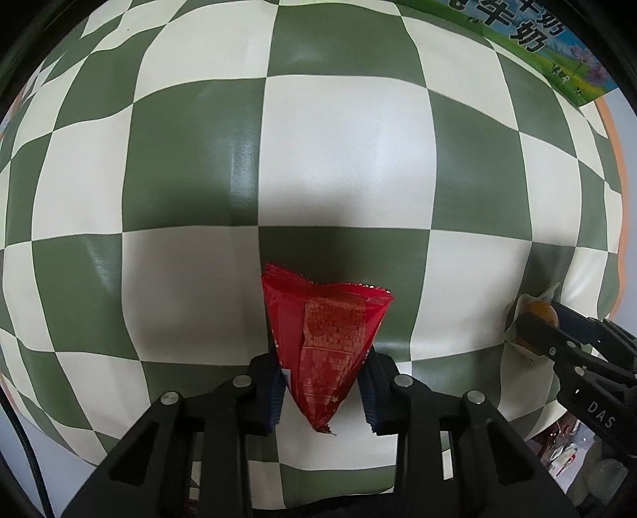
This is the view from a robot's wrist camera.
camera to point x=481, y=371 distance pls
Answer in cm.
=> 12.3
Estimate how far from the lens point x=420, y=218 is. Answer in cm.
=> 10.9
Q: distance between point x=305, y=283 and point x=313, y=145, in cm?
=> 6.2
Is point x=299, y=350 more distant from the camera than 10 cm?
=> no
